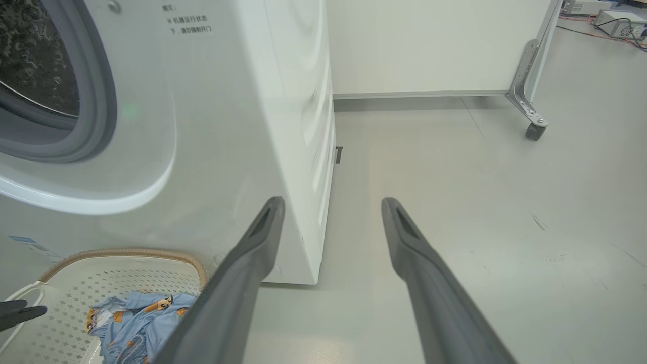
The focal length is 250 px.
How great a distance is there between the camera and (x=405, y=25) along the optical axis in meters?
0.651

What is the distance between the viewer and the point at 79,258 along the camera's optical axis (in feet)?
1.206

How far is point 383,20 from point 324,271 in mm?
640

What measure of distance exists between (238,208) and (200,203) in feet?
0.144

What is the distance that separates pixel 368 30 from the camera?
0.666 metres

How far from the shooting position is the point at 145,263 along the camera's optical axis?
0.376 meters

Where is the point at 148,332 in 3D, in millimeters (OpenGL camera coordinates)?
(-268, -239, -376)

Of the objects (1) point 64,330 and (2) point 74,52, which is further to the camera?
(1) point 64,330

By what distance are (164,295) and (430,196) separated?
567 mm

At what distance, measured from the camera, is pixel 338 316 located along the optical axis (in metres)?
0.405

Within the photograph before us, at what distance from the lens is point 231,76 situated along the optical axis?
0.174 m

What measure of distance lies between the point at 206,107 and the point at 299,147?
120mm

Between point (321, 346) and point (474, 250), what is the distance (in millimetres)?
328

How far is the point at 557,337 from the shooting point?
0.348 meters

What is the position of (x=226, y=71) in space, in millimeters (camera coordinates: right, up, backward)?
(-66, 75, -172)

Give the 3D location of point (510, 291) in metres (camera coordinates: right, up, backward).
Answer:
(0.318, -0.188, -0.404)

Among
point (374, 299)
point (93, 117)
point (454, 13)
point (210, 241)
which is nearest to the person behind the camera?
point (93, 117)

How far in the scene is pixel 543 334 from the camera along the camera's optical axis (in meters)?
0.354

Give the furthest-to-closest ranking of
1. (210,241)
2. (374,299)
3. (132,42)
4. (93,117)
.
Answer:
(374,299) → (210,241) → (93,117) → (132,42)

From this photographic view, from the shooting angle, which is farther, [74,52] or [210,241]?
[210,241]

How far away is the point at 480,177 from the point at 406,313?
39.0cm

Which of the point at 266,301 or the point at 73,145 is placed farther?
the point at 266,301

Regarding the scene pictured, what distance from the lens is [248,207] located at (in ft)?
0.909
